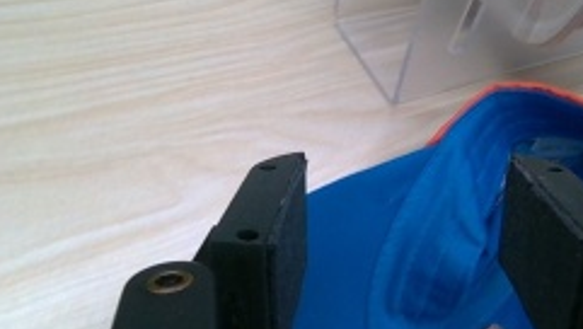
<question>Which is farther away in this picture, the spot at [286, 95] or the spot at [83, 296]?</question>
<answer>the spot at [286, 95]</answer>
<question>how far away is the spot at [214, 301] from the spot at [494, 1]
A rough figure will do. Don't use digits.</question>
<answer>one hundred ninety-seven millimetres</answer>
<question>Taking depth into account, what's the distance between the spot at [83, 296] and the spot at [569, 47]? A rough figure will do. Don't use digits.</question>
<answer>two hundred sixty-six millimetres</answer>
